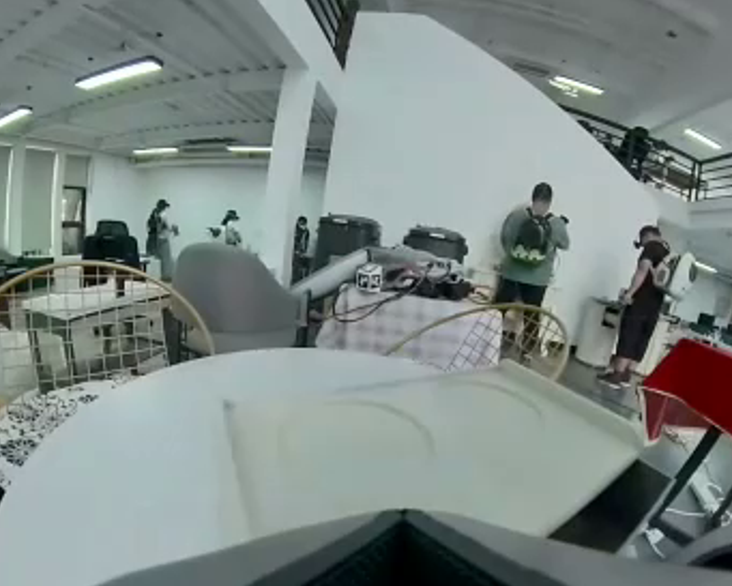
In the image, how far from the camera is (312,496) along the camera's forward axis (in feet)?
0.37

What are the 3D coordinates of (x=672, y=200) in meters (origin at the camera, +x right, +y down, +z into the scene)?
(5.209, -1.880, 4.266)

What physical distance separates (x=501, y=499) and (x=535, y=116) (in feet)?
13.86

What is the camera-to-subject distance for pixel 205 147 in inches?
200.11

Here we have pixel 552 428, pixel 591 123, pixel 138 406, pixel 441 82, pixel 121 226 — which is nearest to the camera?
pixel 552 428

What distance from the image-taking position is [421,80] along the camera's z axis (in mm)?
3452

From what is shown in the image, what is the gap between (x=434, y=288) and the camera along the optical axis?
1.38 metres

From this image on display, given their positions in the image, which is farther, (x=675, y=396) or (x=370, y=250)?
(x=370, y=250)

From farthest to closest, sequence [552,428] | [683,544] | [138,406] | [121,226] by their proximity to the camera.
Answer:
[121,226], [683,544], [138,406], [552,428]

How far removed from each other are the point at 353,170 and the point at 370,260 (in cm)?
268.3

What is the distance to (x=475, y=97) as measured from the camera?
3.37m

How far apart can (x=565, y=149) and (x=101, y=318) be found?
14.230ft

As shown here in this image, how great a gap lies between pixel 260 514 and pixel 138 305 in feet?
5.95

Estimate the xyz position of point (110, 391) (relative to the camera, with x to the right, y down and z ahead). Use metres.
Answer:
(-0.275, 0.092, 0.292)

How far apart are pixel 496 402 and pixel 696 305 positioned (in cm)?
977.1

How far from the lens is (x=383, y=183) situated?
3.64m

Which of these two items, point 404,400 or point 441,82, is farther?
point 441,82

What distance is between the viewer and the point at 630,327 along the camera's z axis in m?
2.49

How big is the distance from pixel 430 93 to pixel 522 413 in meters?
4.06

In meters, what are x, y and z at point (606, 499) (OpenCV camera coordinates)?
(0.159, 0.132, 0.152)

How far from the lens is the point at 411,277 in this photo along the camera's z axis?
4.217 feet

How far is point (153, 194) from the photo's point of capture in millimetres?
5322

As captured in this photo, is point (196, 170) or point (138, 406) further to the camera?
point (196, 170)
